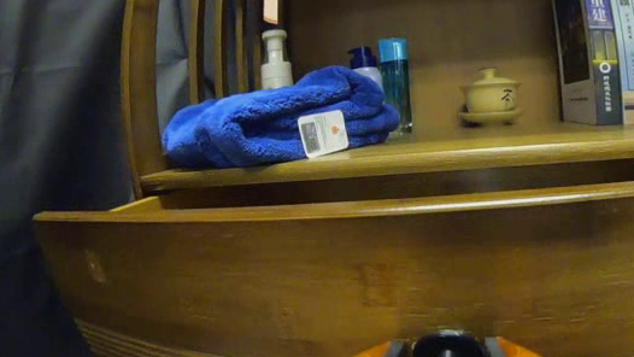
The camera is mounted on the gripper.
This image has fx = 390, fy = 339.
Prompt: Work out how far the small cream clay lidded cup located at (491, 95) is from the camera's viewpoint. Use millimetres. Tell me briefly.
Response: Roughly 468 mm from the viewpoint.

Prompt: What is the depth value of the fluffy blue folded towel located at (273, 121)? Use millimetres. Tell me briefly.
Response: Roughly 298 mm from the viewpoint.

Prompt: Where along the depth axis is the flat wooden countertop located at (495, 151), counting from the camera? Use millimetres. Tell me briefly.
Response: I'd estimate 237 mm.

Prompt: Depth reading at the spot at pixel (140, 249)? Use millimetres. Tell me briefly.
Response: It's 183 mm away.

